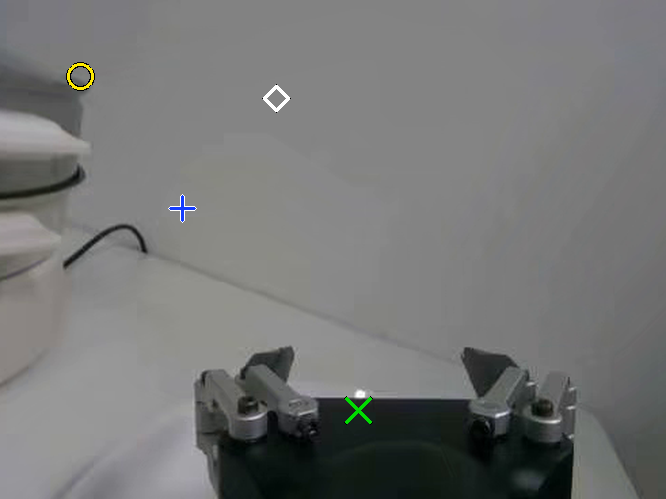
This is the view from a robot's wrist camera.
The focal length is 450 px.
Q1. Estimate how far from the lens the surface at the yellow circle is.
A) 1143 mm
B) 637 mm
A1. B) 637 mm

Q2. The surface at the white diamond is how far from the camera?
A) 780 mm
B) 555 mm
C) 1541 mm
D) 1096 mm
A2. B) 555 mm

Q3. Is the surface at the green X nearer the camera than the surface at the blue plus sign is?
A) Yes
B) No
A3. A) Yes

